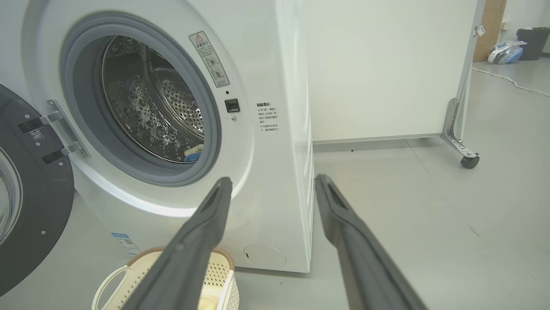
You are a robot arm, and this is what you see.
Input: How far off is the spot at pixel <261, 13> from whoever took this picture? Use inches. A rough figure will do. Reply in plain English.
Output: Roughly 10 inches from the viewpoint.
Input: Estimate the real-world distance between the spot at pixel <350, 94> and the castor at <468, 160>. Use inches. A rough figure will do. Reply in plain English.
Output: About 21 inches apart.
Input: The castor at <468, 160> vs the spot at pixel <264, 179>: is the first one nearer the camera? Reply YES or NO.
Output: NO.
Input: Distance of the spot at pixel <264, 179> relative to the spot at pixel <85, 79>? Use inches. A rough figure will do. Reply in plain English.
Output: 17 inches or so.
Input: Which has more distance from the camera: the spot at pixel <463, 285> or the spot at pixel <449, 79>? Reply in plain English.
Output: The spot at pixel <449, 79>, it's more distant.
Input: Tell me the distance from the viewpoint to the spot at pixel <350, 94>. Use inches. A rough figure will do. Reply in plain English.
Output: It's about 34 inches away.
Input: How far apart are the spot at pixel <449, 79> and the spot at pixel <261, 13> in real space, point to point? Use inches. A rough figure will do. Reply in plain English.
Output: The distance is about 35 inches.
